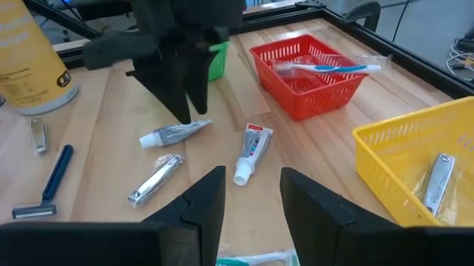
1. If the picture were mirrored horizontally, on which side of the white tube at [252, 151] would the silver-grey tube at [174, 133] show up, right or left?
right
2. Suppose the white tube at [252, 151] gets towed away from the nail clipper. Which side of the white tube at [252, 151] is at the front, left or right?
right
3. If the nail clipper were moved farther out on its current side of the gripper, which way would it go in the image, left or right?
left
